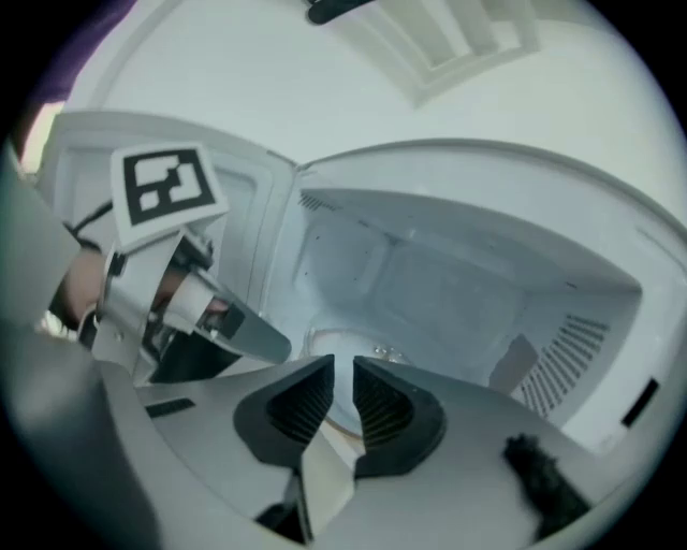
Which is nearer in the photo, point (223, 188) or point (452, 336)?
point (223, 188)

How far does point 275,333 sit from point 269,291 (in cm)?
11.8

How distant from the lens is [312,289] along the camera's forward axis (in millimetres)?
281

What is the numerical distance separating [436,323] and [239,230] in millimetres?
349

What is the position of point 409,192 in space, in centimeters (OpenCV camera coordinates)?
(3.2, -4.2, 7.4)

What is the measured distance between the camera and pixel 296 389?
6.6 centimetres

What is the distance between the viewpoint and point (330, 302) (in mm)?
304

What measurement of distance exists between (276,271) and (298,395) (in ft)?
0.581

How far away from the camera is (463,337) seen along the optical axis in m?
0.235

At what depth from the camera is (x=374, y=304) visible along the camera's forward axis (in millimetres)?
375

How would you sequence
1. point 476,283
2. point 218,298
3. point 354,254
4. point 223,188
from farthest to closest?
point 354,254
point 476,283
point 223,188
point 218,298

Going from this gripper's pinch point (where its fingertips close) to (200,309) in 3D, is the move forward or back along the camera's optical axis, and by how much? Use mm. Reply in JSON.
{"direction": "back", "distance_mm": 32}

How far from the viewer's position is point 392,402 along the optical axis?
0.064 meters

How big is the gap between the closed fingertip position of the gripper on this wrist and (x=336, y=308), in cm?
19.9

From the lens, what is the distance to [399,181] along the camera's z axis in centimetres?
7.8

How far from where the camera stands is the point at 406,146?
0.074 meters

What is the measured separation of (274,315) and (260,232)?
0.392 ft

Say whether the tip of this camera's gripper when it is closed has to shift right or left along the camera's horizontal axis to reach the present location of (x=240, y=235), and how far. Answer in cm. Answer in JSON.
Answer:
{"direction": "left", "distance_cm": 11.9}

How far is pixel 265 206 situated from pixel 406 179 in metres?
0.162

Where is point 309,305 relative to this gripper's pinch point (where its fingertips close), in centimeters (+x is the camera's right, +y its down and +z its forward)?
(-5.5, 0.1, 16.4)

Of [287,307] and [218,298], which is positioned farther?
[287,307]

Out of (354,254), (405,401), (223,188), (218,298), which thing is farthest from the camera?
(354,254)

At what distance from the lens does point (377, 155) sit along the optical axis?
9.0 cm

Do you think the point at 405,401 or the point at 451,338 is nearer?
the point at 405,401

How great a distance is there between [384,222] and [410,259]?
0.346ft

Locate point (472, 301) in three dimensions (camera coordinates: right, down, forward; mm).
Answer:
(214, 45, 230)

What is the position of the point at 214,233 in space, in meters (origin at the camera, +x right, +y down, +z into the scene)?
(-0.154, -0.048, 0.155)
